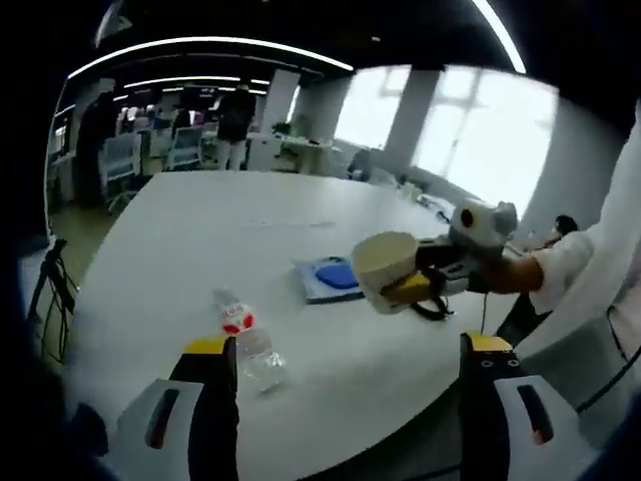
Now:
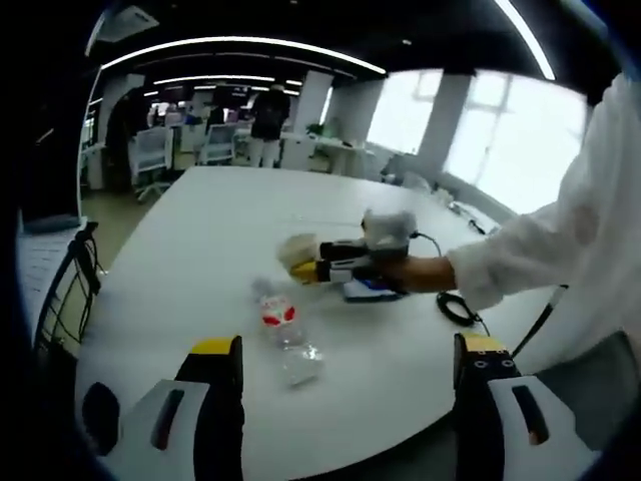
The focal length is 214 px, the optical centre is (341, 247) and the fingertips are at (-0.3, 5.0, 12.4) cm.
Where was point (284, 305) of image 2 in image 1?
[243, 312]
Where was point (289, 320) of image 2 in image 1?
[248, 327]
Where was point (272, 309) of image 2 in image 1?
[231, 317]
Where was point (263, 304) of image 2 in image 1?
[223, 312]
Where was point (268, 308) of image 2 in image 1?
[228, 316]
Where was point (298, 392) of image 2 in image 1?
[269, 398]
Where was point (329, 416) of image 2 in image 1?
[299, 421]
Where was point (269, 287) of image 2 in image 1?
[233, 295]
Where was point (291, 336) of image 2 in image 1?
[251, 344]
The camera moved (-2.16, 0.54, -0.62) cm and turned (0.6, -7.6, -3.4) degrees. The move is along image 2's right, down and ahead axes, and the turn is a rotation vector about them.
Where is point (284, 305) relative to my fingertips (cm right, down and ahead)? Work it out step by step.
Match in image 1: (243, 312)
Lens distortion: too large to triangulate
Depth ≈ 27.8 cm
Right of the camera ≈ -7.7 cm
Down from the camera ≈ 7.9 cm
From the fingertips = (right, down, depth) − fingertips = (-7.7, 7.9, 27.8) − (-0.3, 5.0, 12.4) = (-7.4, 2.9, 15.4) cm
Between the fingers? no
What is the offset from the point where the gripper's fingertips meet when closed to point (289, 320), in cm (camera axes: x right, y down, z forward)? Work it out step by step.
Match in image 1: (248, 327)
Lens distortion: too large to triangulate
Depth ≈ 25.8 cm
Right of the camera ≈ -6.6 cm
Down from the camera ≈ 9.3 cm
From the fingertips = (right, down, depth) − fingertips = (-6.6, 9.3, 25.8) − (-0.3, 5.0, 12.4) = (-6.3, 4.3, 13.4) cm
Between the fingers? no
